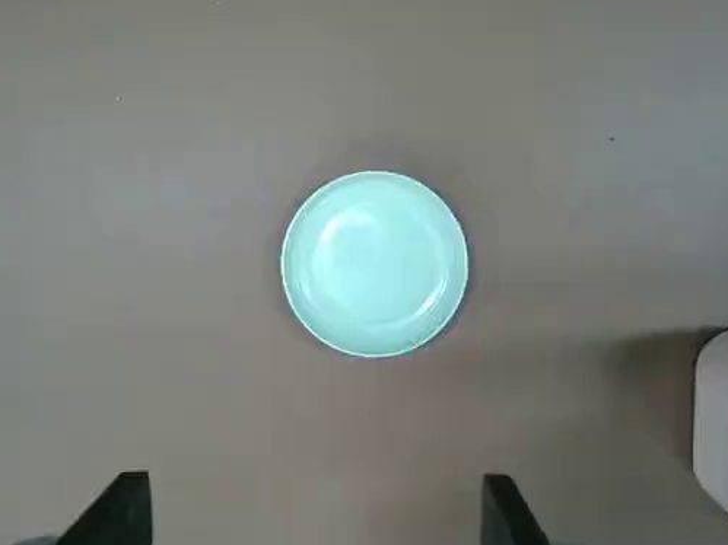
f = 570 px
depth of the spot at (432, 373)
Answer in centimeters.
Roughly 64 centimeters from the viewpoint.

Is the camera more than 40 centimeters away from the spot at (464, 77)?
Yes.

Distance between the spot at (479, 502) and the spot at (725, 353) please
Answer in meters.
Around 0.31 meters.

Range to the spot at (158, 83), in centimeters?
Approximately 62 centimeters.

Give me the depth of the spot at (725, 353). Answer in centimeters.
Its depth is about 57 centimeters.

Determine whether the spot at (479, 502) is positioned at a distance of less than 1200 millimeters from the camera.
Yes.

